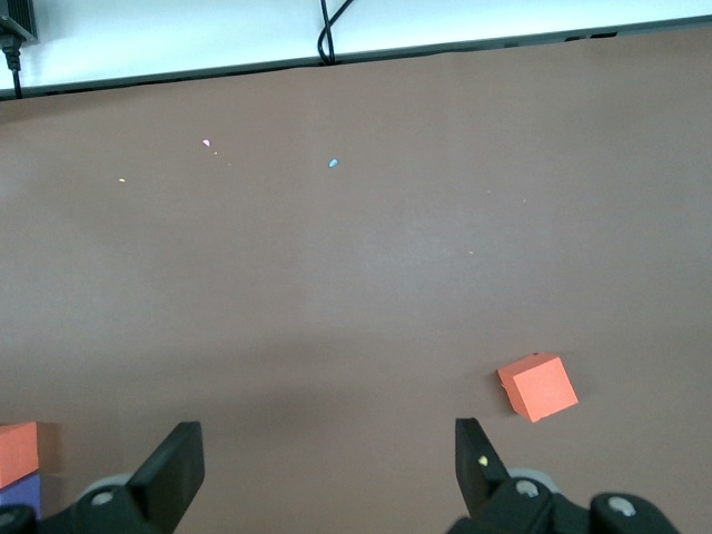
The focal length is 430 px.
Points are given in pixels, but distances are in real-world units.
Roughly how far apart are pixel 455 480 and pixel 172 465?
20.51 inches

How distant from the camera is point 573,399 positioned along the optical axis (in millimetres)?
508

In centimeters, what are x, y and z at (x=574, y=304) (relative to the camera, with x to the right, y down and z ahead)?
(29.0, 4.8, 57.5)

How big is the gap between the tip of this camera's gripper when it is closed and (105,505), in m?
0.081

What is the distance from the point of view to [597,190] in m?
0.584

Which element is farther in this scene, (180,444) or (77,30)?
(77,30)

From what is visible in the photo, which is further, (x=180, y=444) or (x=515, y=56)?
(x=515, y=56)

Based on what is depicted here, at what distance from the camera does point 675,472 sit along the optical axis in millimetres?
562

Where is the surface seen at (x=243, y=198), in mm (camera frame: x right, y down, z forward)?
(-156, -95, 583)

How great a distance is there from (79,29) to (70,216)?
26.5 centimetres

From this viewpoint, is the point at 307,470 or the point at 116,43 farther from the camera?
the point at 116,43

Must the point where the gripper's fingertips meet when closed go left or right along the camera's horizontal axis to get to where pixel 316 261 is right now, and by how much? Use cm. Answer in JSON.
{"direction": "left", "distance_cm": 4.5}

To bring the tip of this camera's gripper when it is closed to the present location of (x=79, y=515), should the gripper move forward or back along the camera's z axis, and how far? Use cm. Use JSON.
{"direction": "back", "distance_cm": 6.7}

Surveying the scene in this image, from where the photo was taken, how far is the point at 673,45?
0.597 metres

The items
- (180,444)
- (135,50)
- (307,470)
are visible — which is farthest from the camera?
(135,50)

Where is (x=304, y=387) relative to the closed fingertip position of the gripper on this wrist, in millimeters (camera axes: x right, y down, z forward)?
(-61, 97, 404)

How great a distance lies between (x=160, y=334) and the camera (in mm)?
572

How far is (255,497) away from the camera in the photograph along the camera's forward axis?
1.834ft

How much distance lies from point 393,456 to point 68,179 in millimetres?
576

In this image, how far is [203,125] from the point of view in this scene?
589 millimetres

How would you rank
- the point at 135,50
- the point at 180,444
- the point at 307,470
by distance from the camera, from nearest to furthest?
the point at 180,444 → the point at 307,470 → the point at 135,50

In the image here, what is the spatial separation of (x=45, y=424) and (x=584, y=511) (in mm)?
674

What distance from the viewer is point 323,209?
1.911 feet

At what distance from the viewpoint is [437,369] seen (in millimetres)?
570

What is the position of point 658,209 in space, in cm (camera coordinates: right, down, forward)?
(40.9, -8.1, 58.3)

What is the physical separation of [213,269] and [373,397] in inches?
10.75

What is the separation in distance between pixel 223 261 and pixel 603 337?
1.706 ft
